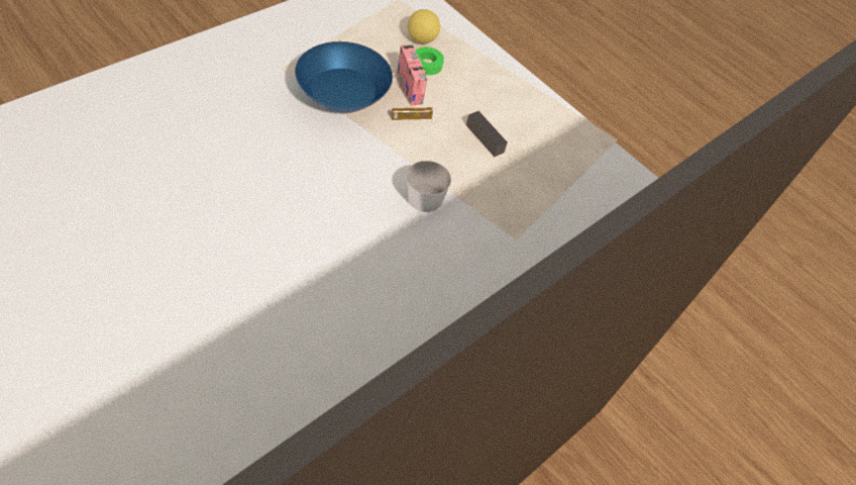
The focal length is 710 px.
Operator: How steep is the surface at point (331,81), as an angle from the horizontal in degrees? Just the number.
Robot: 0
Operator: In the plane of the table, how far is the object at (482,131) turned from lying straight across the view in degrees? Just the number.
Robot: 56
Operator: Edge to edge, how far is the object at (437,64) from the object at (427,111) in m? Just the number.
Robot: 0.111
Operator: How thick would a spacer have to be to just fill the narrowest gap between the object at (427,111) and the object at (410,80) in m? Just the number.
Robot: 0.025
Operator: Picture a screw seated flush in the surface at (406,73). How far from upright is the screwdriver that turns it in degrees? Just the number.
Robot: 89
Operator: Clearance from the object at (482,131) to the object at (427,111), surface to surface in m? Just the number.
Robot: 0.064
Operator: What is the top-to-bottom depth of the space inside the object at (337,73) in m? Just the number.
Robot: 0.040
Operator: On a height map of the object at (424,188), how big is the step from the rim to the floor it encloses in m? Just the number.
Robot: 0.050
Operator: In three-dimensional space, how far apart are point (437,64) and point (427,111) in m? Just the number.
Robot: 0.137
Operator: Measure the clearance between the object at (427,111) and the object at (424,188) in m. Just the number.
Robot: 0.150
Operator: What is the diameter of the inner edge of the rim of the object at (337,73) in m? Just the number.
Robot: 0.173
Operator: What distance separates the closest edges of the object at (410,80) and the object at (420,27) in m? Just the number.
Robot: 0.068
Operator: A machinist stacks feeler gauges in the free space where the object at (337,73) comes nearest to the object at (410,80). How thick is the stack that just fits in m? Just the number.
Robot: 0.028
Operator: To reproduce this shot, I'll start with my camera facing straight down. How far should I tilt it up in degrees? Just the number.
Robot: 37
